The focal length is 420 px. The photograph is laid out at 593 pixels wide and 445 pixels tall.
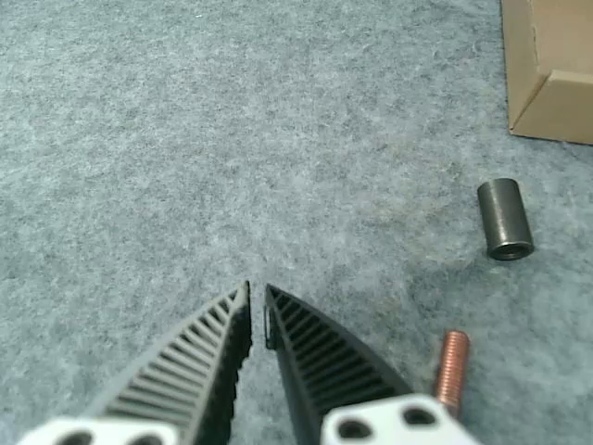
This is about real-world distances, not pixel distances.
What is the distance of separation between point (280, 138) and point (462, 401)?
12.9 cm

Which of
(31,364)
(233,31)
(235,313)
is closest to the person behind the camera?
(235,313)

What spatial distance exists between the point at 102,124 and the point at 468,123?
173mm

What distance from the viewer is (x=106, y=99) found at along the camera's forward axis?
207mm

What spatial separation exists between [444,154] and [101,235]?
15.4 centimetres

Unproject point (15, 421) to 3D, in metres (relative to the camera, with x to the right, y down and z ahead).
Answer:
(-0.103, 0.072, 0.153)

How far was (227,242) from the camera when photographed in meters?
0.17

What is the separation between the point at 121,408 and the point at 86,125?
0.535 ft

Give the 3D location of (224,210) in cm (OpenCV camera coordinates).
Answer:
(-3.0, -0.6, 17.9)

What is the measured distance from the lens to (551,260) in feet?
0.54

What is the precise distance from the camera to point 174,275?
0.17 metres

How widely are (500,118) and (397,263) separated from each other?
0.09 meters

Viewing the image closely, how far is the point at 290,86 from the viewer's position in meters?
0.20

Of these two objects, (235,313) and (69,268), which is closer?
(235,313)

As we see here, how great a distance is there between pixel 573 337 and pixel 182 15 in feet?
0.77

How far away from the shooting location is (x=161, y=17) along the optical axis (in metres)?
0.23

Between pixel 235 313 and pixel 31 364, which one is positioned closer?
pixel 235 313

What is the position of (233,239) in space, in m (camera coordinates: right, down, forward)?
(-0.025, 0.006, 0.174)

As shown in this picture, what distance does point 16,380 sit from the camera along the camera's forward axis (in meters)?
0.16

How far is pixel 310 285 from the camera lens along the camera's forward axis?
0.539 feet

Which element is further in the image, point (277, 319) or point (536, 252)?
point (536, 252)

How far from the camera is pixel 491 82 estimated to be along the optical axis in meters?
0.21

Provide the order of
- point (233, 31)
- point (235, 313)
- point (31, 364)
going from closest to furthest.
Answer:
point (235, 313), point (31, 364), point (233, 31)
